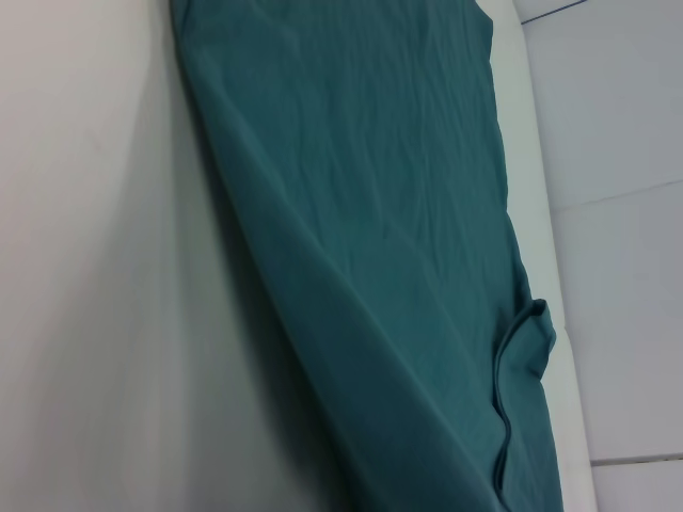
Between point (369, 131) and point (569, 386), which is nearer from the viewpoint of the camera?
point (369, 131)

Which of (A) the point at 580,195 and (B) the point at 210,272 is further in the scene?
(A) the point at 580,195

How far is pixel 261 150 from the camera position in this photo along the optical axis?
25.7cm

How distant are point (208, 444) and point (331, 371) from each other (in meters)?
0.066

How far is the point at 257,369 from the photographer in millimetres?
231

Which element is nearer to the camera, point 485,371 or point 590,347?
point 485,371

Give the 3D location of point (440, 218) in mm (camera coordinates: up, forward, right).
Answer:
(30, 466, 76)

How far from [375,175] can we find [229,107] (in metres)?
0.140

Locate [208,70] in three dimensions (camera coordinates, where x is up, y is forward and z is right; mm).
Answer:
(68, 236, -45)

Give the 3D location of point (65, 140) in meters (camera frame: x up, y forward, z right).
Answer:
(0.032, 0.176, -0.072)

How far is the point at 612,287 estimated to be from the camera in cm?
91.3

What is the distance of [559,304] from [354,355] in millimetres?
722

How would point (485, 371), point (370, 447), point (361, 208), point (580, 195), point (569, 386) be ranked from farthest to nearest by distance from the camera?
1. point (580, 195)
2. point (569, 386)
3. point (485, 371)
4. point (361, 208)
5. point (370, 447)

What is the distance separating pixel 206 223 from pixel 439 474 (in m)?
0.135

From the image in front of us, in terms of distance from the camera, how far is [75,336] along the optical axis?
0.165 metres

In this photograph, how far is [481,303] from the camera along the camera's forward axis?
1.688ft

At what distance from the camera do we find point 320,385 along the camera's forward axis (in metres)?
0.255

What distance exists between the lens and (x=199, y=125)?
23.1 centimetres

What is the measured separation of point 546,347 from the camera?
589 millimetres

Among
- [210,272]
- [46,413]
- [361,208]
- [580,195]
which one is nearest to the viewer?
[46,413]

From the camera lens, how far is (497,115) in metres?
0.776

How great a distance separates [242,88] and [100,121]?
0.256ft

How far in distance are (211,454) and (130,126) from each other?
104 millimetres
